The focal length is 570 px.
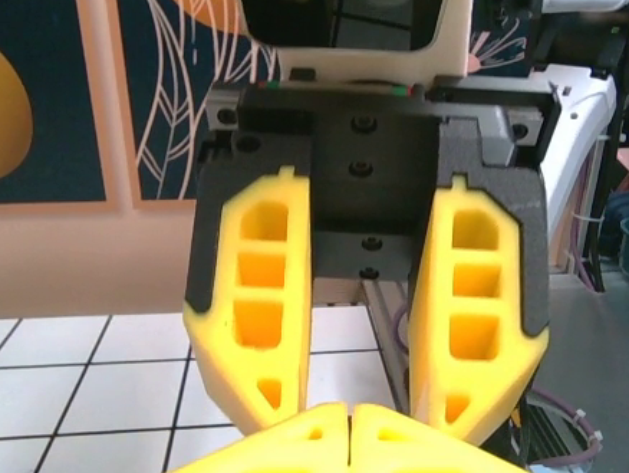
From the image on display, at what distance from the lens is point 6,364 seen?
23.03 inches

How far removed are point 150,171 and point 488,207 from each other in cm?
61.3

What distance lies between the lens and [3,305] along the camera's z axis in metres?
0.734

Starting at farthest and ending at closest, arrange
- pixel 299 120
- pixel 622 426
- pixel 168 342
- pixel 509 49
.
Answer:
pixel 509 49 > pixel 168 342 > pixel 622 426 > pixel 299 120

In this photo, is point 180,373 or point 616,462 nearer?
point 616,462

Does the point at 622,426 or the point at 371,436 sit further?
the point at 622,426

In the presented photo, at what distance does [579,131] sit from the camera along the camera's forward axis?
40.1 centimetres

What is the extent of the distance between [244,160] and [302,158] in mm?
14

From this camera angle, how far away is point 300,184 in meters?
0.135

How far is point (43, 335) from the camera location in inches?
24.80

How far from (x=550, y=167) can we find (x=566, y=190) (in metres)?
0.026

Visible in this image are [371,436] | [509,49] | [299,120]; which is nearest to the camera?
[371,436]

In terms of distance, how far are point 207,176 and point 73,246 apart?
2.106 feet

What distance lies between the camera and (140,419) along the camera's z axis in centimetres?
51.1

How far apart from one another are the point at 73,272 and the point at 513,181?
0.691m

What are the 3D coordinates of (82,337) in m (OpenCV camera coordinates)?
(-0.251, 0.109, 0.629)

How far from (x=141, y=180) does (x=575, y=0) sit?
1.692ft

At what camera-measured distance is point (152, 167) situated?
2.262 ft

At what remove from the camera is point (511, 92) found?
0.154m

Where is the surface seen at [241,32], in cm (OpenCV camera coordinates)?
(-8.0, -22.7, 63.1)

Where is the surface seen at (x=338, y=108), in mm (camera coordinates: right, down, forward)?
(6, -33, 146)

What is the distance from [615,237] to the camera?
756mm

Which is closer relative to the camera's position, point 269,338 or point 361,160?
point 269,338
